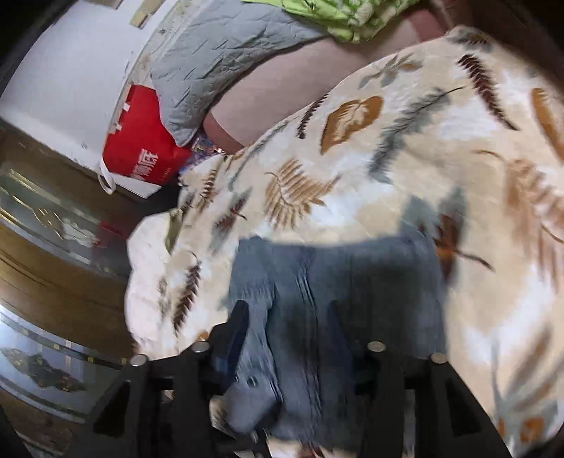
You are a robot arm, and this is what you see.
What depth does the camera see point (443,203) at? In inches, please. 7 inches or so.
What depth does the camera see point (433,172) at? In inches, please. 7 inches or so.
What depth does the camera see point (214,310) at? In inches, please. 14 inches or so.
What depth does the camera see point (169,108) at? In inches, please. 20 inches or so.
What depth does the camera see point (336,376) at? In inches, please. 6 inches or so.
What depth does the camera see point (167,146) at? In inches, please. 24 inches or so.
